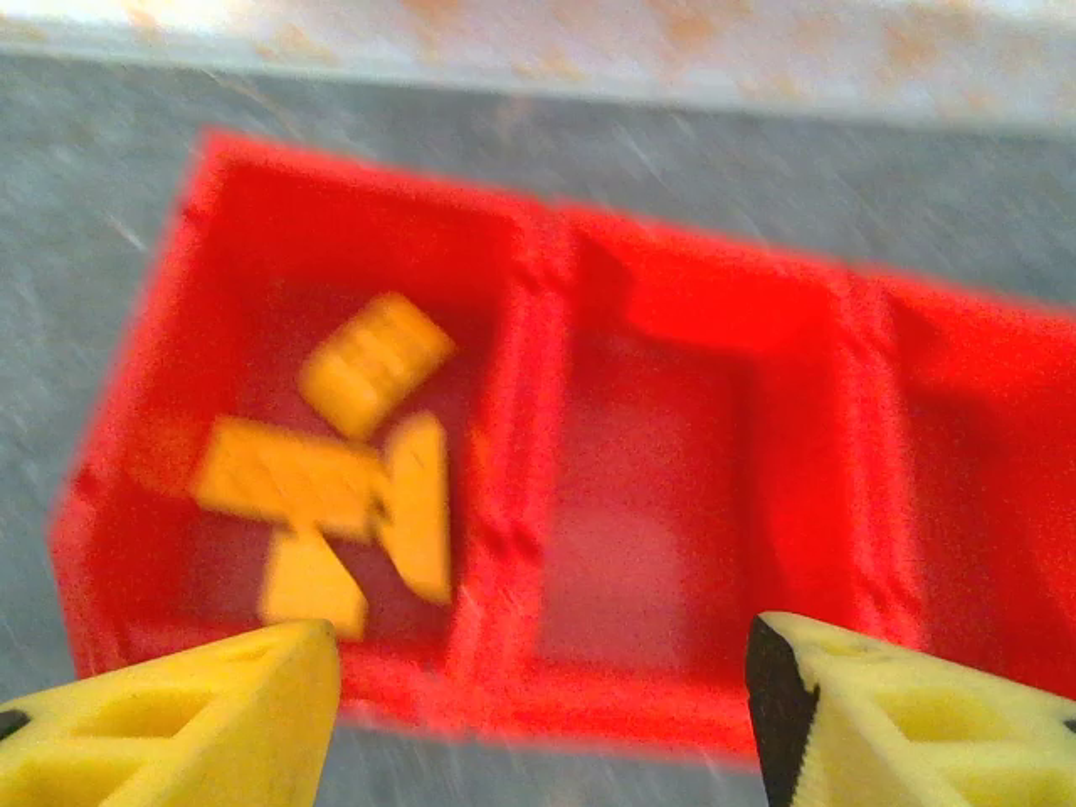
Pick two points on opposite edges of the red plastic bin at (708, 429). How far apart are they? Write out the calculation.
Physical size ≈ 18.1 cm
Edge pixels: (543, 737), (627, 218)
Size in the image = √((627 - 543)² + (737 - 218)²) = 526 px
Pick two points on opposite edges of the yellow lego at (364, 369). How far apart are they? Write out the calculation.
Physical size ≈ 5.7 cm
Edge pixels: (321, 413), (421, 313)
Size in the image = √((421 - 321)² + (413 - 313)²) = 141 px
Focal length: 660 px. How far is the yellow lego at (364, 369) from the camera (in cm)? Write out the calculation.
Distance from the camera = focal length × physical size / size in the image = 660 × 5.7 / 141 = 26.7 cm
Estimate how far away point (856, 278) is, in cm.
25.0
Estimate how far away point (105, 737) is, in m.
0.064
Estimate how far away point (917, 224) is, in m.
0.376
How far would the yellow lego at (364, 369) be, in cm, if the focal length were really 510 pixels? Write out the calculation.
Distance from the camera = focal length × physical size / size in the image = 510 × 5.7 / 141 = 20.6 cm
